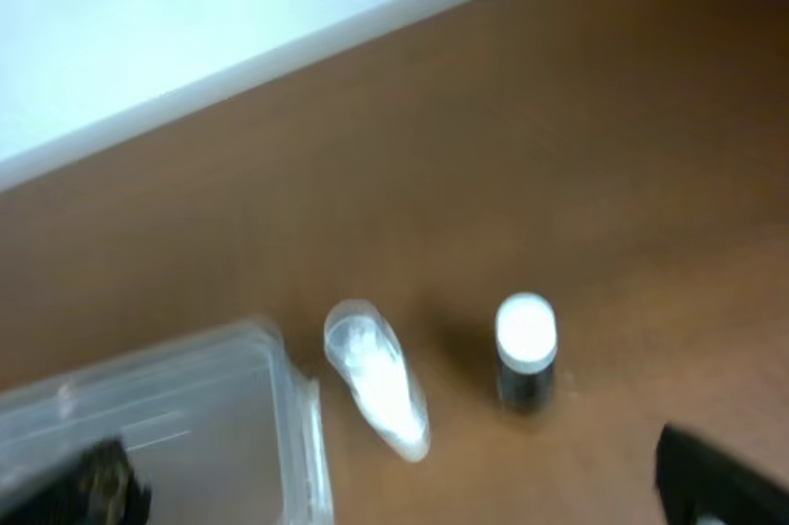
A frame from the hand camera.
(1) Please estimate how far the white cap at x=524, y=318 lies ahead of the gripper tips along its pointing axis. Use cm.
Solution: 16.0 cm.
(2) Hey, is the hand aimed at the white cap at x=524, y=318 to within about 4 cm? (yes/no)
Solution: No.
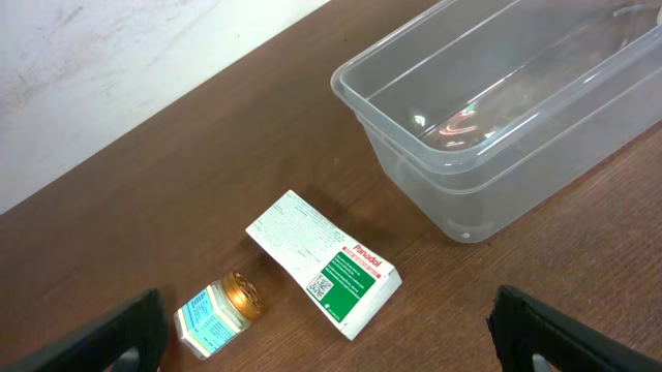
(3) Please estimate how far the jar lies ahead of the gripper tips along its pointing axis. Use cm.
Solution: 9.4 cm.
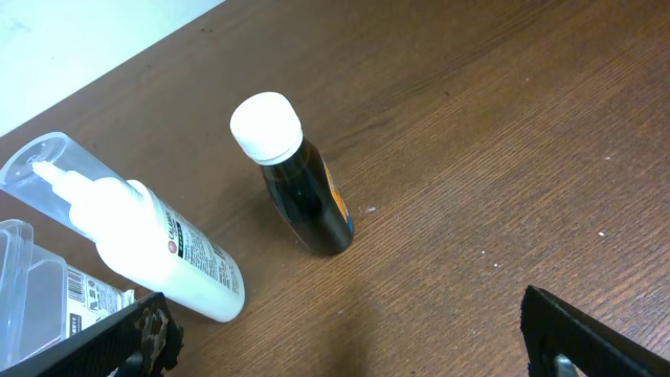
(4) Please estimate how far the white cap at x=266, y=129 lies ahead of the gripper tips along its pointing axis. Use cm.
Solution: 7.5 cm.
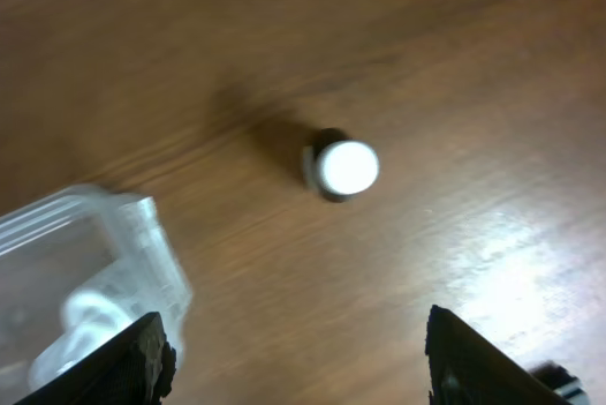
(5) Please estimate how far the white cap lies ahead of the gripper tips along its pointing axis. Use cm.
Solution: 12.7 cm.
